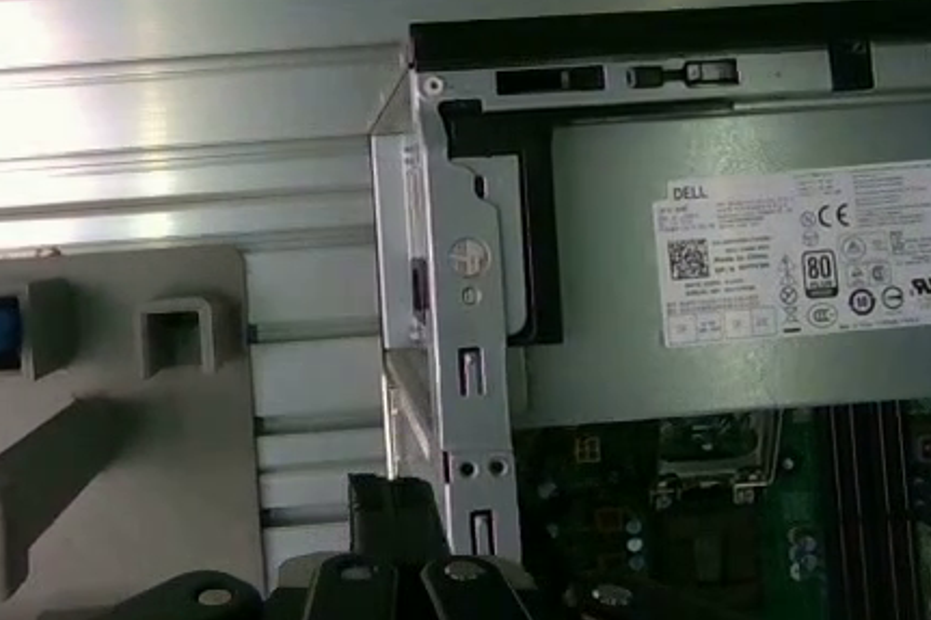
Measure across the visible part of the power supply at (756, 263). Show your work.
True size ≈ 7.7 cm
Opposite edges: (744, 107), (767, 406)
Size in the image = √((767 − 744)² + (406 − 107)²) = 300 px
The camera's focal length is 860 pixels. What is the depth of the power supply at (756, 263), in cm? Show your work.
Distance from the camera = focal length × true size ÷ size in the image = 860 × 7.7 ÷ 300 = 22.1 cm
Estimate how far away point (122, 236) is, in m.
0.374
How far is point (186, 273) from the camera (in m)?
0.369
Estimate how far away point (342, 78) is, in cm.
37.9
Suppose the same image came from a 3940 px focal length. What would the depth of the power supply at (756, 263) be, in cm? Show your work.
Distance from the camera = focal length × true size ÷ size in the image = 3940 × 7.7 ÷ 300 = 101.1 cm
